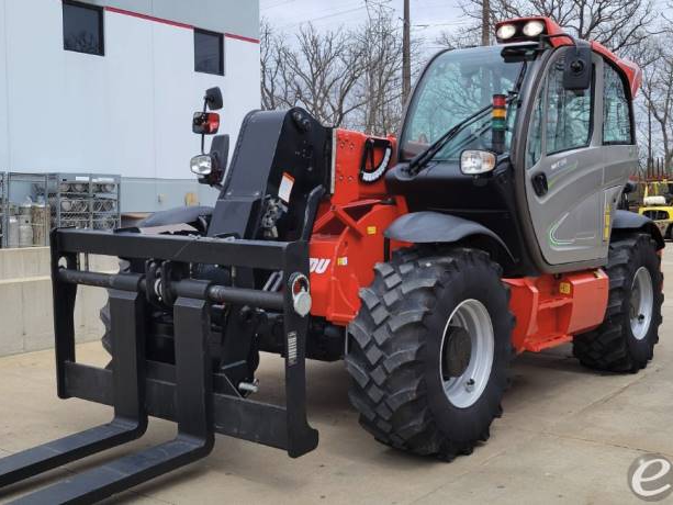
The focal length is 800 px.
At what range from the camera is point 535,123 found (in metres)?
5.34

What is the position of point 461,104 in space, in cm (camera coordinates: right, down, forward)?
(88, -104, 559)

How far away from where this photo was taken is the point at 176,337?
4.26m

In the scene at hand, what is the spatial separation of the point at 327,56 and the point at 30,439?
119ft

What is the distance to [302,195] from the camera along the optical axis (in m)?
5.20

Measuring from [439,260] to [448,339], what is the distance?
49 cm

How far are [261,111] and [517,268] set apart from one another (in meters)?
2.04

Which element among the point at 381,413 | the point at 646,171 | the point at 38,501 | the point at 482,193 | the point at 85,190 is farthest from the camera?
the point at 646,171

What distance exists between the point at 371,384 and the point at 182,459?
3.50 ft

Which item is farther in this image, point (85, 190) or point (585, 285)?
point (85, 190)

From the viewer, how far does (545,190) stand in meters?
5.45

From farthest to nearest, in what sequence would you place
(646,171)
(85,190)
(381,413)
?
(646,171) > (85,190) > (381,413)

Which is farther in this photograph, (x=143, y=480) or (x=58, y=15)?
(x=58, y=15)

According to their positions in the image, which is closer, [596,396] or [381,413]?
[381,413]

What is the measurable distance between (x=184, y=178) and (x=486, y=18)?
8.53 meters

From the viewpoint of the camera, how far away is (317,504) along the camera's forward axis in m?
3.99

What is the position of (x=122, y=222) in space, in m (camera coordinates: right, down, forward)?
(-4.64, -0.66, 17.31)

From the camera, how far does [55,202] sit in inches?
595

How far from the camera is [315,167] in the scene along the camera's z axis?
5.23 meters

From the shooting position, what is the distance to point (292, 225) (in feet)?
17.0

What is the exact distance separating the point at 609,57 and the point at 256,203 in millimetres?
3233

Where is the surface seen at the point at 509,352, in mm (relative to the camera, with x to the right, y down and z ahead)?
(1094, 633, 5025)

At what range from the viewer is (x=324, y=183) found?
5.23 meters
